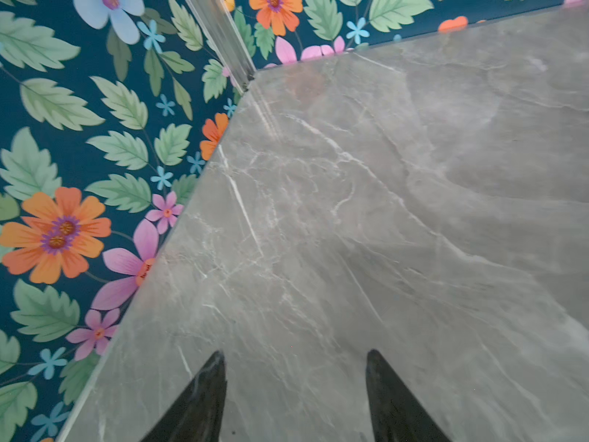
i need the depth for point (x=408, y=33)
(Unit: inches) Close to 13.8in.
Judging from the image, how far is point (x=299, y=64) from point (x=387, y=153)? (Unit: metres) That's roughly 0.255m.
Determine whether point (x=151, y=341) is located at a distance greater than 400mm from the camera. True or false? false
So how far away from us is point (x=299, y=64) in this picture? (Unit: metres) 0.411m from the camera.
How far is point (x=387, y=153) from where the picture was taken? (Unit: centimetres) Estimated at 25.2cm.
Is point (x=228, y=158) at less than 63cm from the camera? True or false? true
